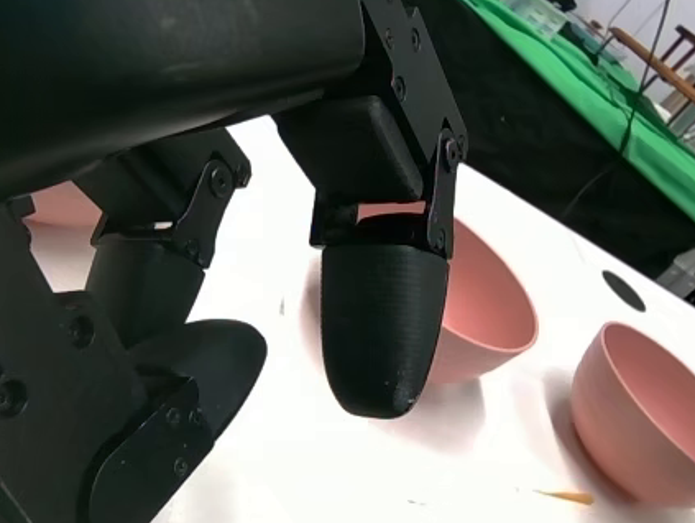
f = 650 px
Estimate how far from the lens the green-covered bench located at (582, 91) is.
~37.8 in
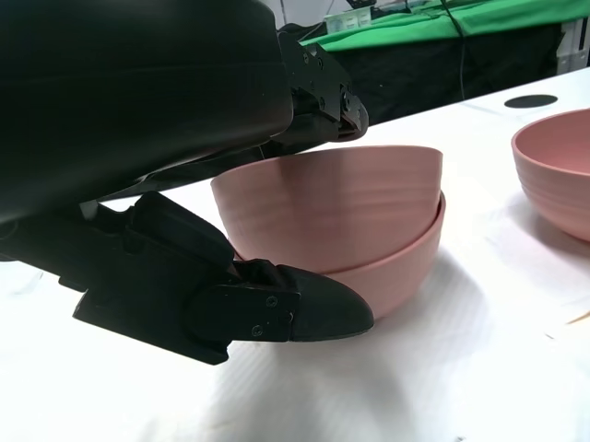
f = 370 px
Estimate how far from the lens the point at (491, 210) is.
~10.7 in
